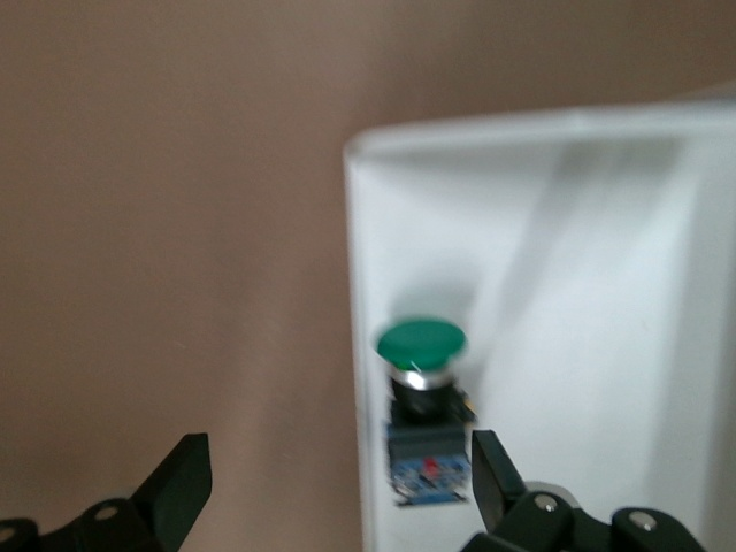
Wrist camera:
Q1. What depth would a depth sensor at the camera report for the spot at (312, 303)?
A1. The distance from the camera to the spot at (312, 303) is 11.3 in.

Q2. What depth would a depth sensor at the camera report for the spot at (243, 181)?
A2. The distance from the camera to the spot at (243, 181) is 10.5 in.

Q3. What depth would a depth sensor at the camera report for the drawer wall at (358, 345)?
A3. The distance from the camera to the drawer wall at (358, 345) is 11.5 in.

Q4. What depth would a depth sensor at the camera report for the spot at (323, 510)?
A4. The distance from the camera to the spot at (323, 510) is 12.7 in.

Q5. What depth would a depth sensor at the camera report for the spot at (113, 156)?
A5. The distance from the camera to the spot at (113, 156) is 10.4 in.

